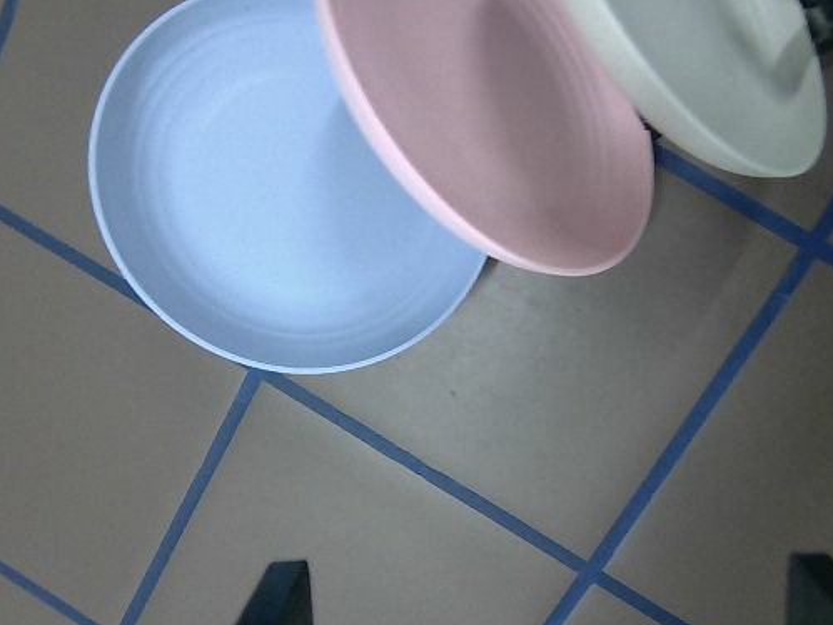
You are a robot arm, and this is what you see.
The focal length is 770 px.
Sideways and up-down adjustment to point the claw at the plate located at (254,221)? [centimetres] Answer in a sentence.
Move the gripper 14.2 centimeters to the left and 6.7 centimeters up.
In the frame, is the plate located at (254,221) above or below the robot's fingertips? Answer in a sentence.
The plate located at (254,221) appears above the robot's fingertips in the frame.
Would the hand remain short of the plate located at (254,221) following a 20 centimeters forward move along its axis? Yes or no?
Yes.
